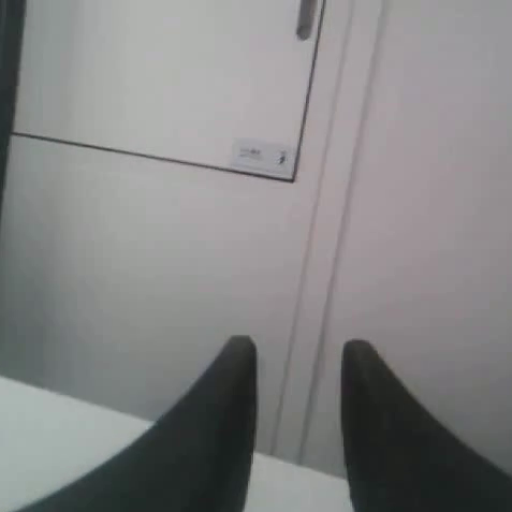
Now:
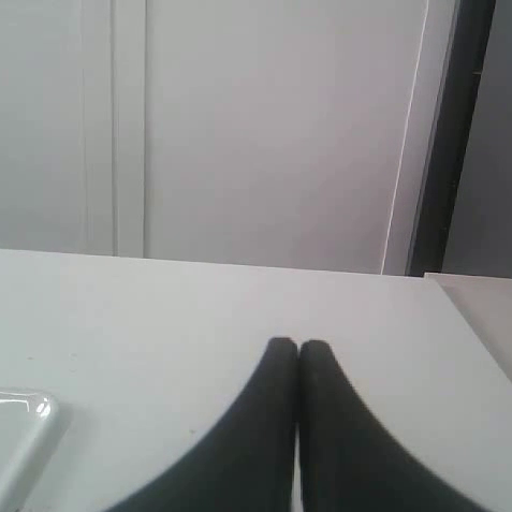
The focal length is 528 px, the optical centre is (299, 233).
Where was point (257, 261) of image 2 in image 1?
hidden
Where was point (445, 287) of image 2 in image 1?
out of view
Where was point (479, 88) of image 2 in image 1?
out of view
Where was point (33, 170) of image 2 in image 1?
[229, 332]
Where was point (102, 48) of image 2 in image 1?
[305, 236]
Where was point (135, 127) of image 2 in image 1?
[322, 305]
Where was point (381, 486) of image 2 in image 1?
on the gripper
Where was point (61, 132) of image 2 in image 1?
[258, 302]
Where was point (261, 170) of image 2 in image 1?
[438, 362]
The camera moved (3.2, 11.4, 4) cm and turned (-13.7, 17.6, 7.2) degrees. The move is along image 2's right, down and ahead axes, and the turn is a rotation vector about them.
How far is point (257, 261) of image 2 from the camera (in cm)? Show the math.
Match in image 1: hidden, so can't triangulate
Depth ≈ 121.2 cm
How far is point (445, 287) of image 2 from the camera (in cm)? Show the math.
Match in image 1: out of view, so can't triangulate
Depth ≈ 77.6 cm
